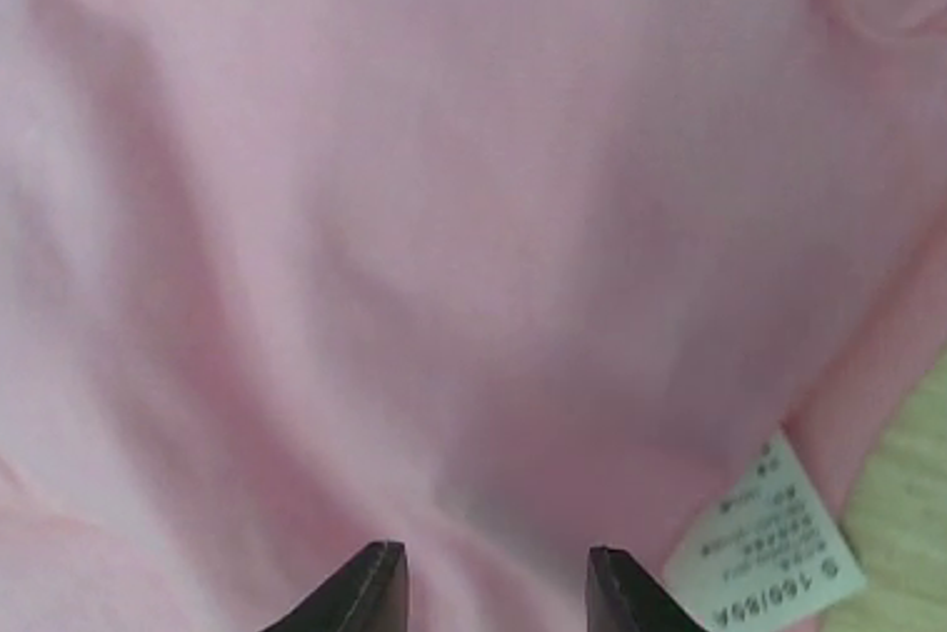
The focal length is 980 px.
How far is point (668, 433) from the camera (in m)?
0.170
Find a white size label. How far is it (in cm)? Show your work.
Position in the image: (763, 560)
Opposite edges: (720, 501), (790, 622)
Size in the image = sqrt((790 - 720)**2 + (622 - 501)**2) = 140 px
Real size ~ 2.5 cm
Distance = focal length * real size / size in the image = 980 * 2.5 / 140 = 17.5 cm
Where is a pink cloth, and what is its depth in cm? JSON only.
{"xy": [201, 223], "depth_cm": 18.5}
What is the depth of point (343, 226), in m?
0.177
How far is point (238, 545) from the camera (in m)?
0.189
